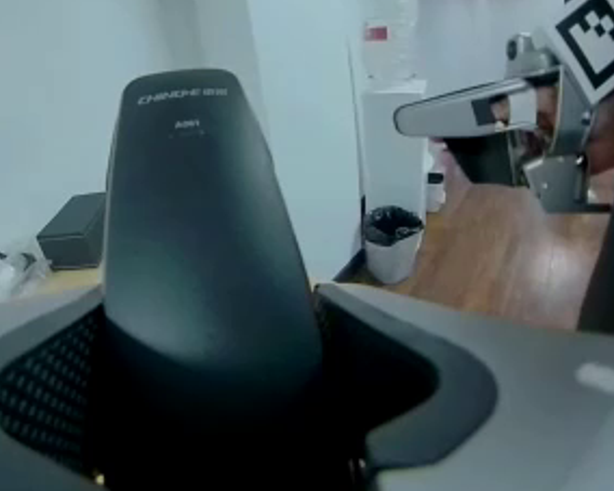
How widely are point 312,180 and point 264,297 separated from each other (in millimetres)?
1061

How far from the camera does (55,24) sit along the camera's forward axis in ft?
1.62

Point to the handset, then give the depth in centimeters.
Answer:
(197, 234), 9.9 centimeters

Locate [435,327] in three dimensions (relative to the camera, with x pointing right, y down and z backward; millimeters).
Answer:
(34, 22, -92)

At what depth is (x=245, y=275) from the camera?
101 mm

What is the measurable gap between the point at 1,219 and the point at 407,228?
1.52m

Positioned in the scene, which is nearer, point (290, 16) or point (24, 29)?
point (24, 29)

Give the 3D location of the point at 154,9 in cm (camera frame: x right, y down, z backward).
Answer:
(-41.8, -66.6, -69.6)

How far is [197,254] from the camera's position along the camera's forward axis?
0.10 metres

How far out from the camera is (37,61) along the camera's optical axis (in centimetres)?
50.2

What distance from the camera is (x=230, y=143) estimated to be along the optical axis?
0.11 metres

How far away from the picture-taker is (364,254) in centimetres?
166.6

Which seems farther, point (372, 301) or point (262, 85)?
point (262, 85)

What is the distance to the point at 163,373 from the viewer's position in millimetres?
89

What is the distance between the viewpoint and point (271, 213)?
10.8cm

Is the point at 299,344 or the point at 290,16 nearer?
the point at 299,344

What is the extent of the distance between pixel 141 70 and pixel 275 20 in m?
0.42

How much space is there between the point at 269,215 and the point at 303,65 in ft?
3.24
